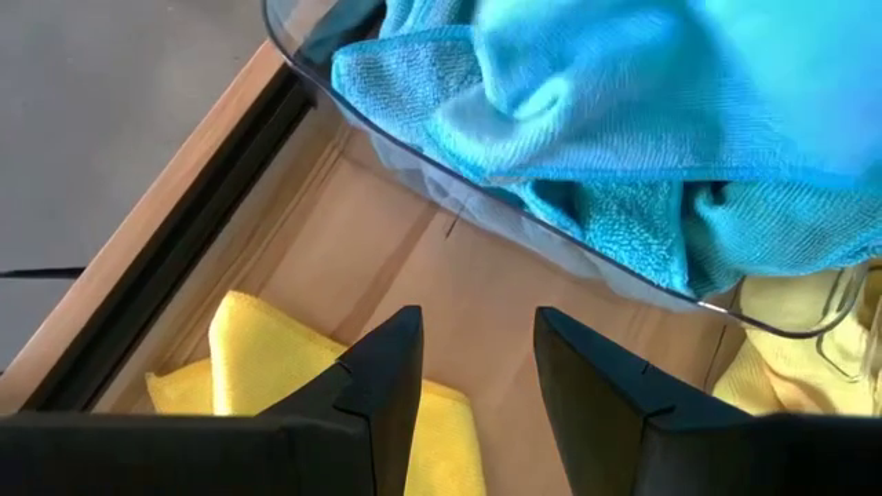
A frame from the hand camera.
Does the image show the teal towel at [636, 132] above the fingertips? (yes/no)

Yes.

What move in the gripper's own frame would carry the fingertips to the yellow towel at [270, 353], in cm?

left by 9.7; down by 6.8; forward by 9.5

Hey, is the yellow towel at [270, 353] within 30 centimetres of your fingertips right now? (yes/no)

Yes.

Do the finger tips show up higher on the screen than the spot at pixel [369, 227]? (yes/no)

No.

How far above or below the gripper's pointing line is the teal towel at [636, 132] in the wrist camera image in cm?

up by 4.1

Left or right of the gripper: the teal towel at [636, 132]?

right

